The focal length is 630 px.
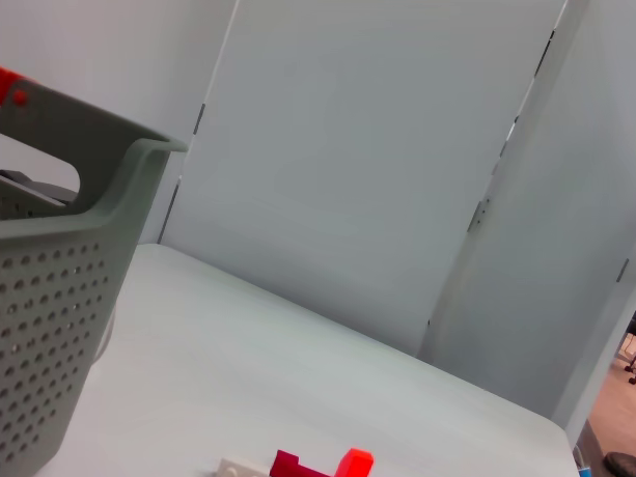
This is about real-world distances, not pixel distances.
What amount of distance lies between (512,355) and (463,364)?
6.5cm

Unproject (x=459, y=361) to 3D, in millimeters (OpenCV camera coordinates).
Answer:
(194, 170, 875)

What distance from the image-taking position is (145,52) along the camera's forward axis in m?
0.710

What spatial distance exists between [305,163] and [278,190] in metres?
0.052

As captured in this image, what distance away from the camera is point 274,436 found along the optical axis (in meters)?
0.482

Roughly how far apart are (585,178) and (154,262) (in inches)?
22.51

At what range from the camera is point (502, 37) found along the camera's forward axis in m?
0.796

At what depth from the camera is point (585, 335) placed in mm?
888

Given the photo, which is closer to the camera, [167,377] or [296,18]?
[167,377]

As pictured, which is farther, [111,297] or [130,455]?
[130,455]

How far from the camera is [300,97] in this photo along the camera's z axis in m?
0.842

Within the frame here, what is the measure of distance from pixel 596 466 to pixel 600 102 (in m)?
2.505

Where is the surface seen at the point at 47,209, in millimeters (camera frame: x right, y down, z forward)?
(-162, -17, 380)

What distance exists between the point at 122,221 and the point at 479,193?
60.6 centimetres

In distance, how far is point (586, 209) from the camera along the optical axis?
0.849 m

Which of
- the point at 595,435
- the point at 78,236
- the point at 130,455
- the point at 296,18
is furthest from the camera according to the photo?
the point at 595,435

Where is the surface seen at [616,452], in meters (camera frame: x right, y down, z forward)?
(1.385, 0.996, 2.965)

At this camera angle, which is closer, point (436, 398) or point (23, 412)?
point (23, 412)

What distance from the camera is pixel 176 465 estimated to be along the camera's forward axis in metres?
0.401

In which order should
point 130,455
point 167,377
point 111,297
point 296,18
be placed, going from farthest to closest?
point 296,18
point 167,377
point 130,455
point 111,297

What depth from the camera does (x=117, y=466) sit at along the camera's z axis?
0.377 meters

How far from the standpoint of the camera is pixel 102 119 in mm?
364

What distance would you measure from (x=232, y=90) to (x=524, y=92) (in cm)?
37.6
